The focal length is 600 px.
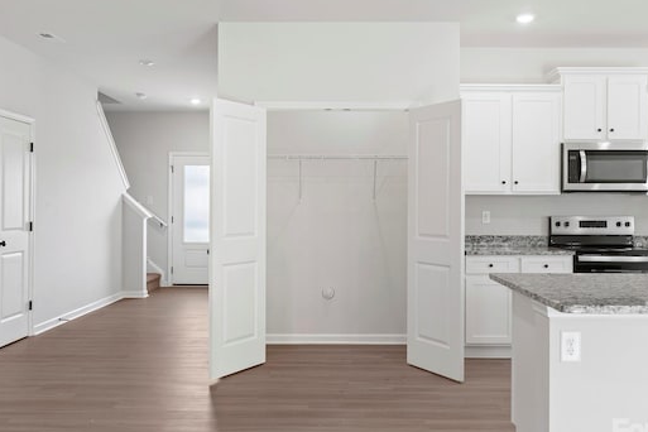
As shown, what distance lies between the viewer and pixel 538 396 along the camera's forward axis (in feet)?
7.67

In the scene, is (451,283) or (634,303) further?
(451,283)

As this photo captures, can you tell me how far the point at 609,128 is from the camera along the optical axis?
513 cm

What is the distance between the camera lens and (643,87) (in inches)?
202

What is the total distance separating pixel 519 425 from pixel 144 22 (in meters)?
4.21

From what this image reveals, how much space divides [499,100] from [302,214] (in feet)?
6.65

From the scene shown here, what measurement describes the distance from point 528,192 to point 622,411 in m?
3.18

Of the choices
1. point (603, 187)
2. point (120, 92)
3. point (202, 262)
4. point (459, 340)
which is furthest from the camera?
point (202, 262)

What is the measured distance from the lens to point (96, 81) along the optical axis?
7.36 metres

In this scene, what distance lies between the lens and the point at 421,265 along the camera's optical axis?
4674 mm

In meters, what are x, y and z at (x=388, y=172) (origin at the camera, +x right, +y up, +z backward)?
(0.60, 0.40, -5.53)

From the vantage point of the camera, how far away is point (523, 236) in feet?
18.1

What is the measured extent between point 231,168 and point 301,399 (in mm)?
1759

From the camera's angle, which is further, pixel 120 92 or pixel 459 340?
pixel 120 92

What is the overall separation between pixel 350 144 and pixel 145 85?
3348 millimetres

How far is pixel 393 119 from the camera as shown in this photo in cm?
554

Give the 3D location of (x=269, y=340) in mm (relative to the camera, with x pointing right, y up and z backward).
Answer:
(-501, -1150, -5513)

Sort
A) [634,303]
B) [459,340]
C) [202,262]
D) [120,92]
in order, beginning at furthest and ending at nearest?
[202,262], [120,92], [459,340], [634,303]

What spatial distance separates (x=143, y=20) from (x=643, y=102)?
4.32 m

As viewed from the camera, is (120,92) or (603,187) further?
(120,92)

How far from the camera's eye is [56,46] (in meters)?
5.76

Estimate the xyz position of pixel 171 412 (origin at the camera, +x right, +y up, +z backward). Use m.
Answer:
(-0.94, -1.21, -3.68)

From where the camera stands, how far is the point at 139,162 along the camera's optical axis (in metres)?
9.78
